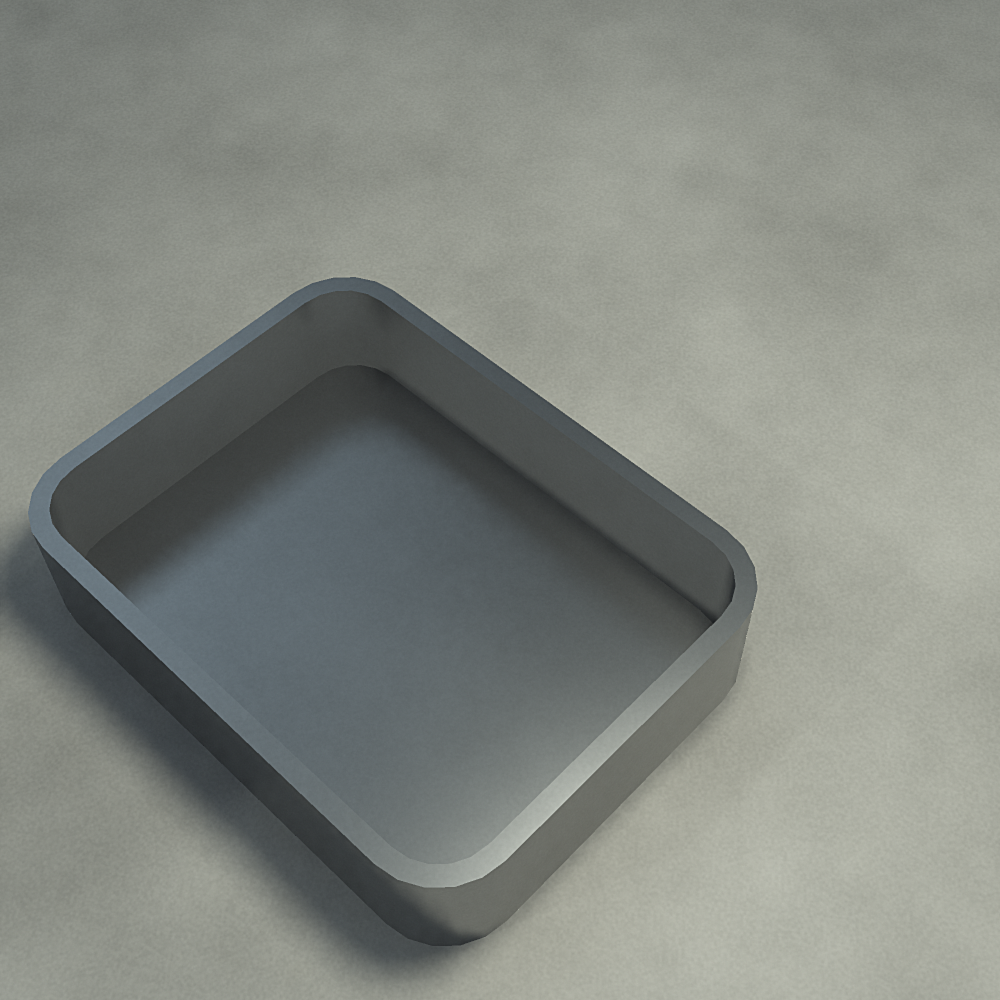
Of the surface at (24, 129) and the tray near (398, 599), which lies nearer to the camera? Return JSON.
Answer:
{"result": "tray near (398, 599)"}
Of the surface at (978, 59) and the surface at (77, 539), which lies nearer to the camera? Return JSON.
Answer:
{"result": "surface at (77, 539)"}
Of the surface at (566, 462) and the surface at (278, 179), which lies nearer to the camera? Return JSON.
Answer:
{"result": "surface at (566, 462)"}
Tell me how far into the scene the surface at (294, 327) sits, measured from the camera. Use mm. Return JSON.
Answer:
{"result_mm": 326}
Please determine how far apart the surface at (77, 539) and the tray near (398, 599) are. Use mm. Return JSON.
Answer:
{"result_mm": 67}
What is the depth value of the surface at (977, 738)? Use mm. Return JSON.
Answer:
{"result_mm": 292}
